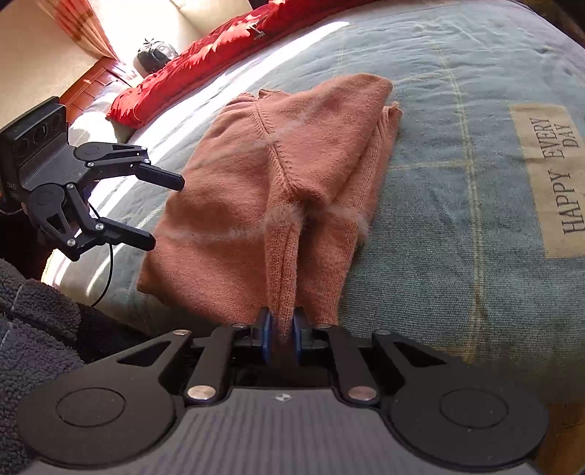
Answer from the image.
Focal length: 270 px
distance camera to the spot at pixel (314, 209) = 17.2 cm
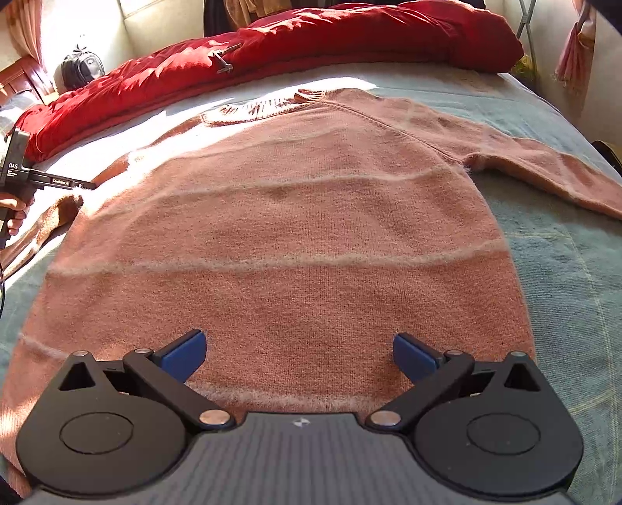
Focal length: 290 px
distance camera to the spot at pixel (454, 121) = 30.8 cm
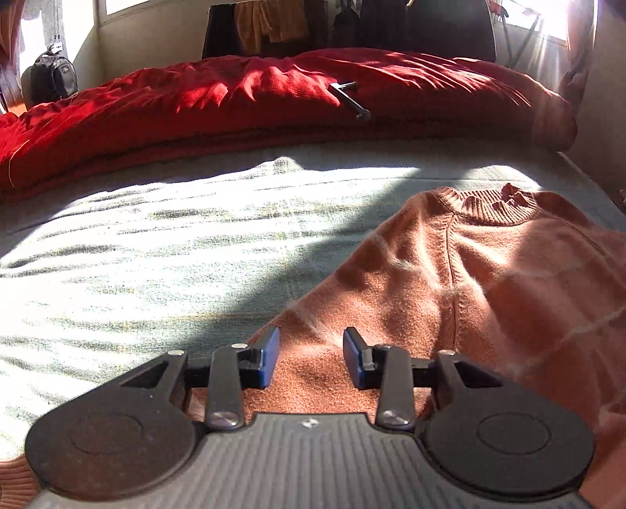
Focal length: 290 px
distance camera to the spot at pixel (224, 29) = 106.9 cm
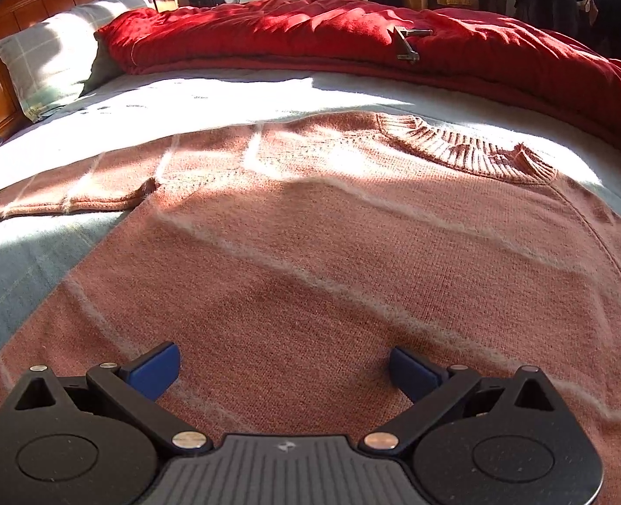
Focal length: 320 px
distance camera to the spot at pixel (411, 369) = 10.9 cm
